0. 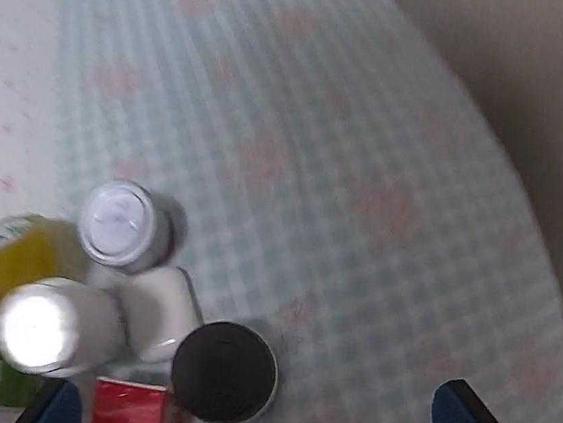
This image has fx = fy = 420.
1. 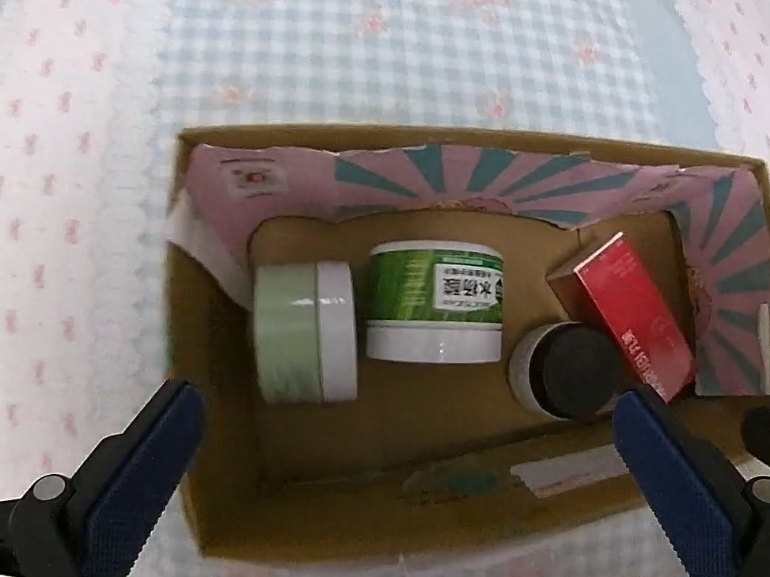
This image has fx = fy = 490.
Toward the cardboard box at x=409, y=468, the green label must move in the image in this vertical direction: down.
